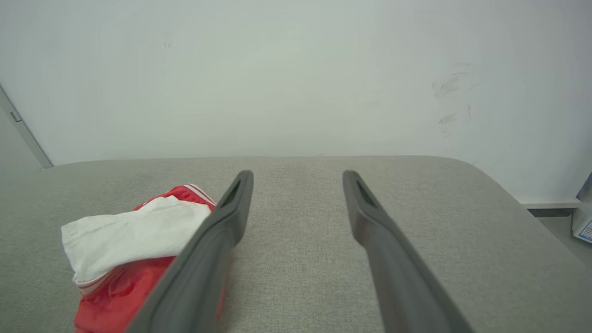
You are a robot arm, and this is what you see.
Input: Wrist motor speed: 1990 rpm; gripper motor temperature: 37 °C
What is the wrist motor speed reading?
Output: 1990 rpm
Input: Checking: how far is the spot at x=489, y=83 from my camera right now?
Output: about 57 centimetres
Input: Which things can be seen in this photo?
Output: A red and white piece of fabric, a grey surface, a pale wall and two gripper fingers are in view.
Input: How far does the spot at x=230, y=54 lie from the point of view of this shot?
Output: about 59 centimetres
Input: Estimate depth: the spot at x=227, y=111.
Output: about 67 centimetres
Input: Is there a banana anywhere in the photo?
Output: No, there is no banana in the photo.
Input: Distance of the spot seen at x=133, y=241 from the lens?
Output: about 19 centimetres
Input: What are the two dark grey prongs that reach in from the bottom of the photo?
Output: They are the fingers of the gripper.
